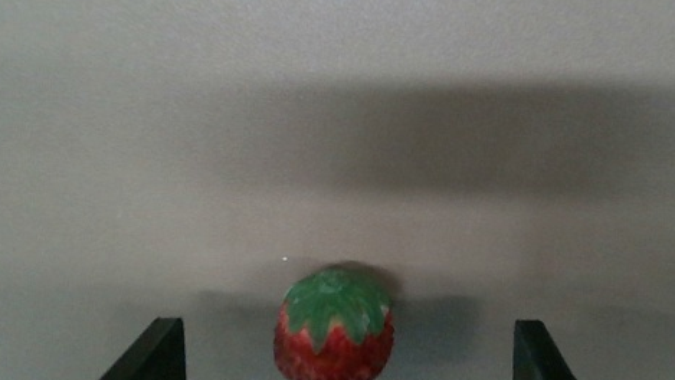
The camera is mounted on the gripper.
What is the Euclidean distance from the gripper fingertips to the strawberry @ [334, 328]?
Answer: approx 0.025 m
